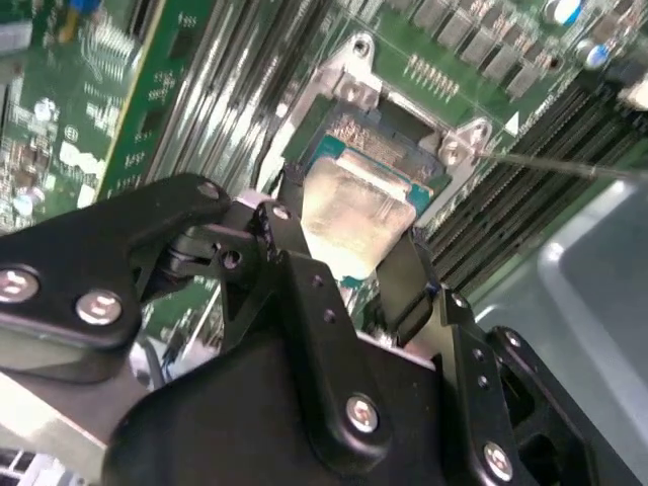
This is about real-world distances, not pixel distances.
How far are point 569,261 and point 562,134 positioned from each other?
2.21 inches

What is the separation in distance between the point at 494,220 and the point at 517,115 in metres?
0.046

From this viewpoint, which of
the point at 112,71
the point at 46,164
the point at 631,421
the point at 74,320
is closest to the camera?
the point at 74,320

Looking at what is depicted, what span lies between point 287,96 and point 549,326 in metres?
0.141

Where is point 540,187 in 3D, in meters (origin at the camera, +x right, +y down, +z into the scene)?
(0.092, -0.022, 0.168)

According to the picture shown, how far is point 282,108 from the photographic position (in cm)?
15.2

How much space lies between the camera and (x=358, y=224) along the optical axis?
5.77 inches

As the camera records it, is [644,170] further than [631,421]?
Yes

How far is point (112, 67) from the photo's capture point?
0.481 ft

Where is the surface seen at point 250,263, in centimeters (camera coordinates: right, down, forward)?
(-1.9, 0.6, 10.5)

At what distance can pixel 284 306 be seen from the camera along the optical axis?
82 mm

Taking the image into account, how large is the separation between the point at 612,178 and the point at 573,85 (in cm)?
4.8

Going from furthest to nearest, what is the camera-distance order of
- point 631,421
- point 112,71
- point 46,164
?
point 46,164 → point 112,71 → point 631,421

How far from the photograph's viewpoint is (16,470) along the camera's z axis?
0.207 metres

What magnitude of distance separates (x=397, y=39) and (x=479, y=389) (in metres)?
0.115

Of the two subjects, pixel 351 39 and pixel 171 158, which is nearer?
pixel 351 39

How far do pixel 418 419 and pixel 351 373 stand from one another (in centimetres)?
1.9

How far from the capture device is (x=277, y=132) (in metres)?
0.157

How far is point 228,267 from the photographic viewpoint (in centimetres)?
10.3

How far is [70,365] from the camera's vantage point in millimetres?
56

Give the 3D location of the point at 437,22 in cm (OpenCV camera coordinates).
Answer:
(3.9, -7.3, 13.4)

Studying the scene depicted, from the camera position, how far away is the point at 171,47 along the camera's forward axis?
12.2 cm

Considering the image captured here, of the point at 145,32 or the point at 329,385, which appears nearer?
the point at 329,385
